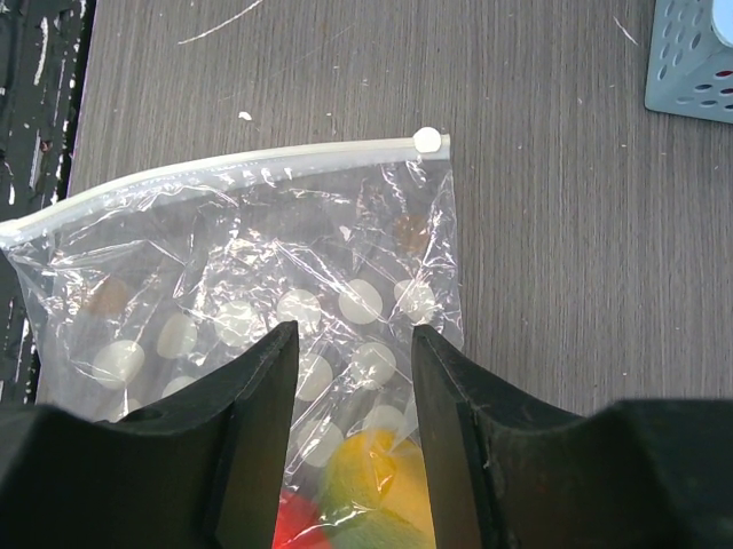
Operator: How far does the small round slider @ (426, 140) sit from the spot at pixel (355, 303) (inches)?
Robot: approx 4.3in
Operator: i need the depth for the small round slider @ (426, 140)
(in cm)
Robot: The depth is 26.0cm.
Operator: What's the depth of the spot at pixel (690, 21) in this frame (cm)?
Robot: Maybe 26.2cm.
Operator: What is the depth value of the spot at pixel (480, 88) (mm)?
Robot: Roughly 308mm.
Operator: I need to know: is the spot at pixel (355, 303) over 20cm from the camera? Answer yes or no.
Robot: yes
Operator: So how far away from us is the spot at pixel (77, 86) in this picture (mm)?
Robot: 308mm or so.
